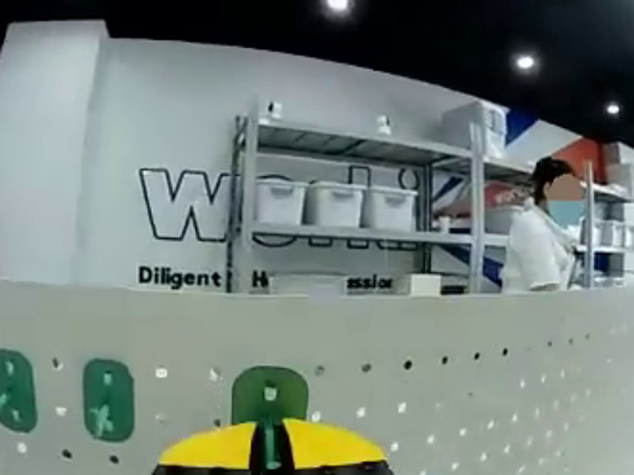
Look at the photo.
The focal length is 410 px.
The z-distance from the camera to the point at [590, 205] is 2.98 m.
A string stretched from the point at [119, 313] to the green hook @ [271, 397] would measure 0.09 m.
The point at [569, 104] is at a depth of 3.59 m.
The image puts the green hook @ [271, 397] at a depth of 0.12 m.
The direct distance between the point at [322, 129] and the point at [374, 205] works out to 0.52 m.
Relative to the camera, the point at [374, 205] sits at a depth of 2.27 m.
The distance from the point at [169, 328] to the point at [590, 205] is 3.78 m.
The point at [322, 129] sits 2.18 m from the camera.
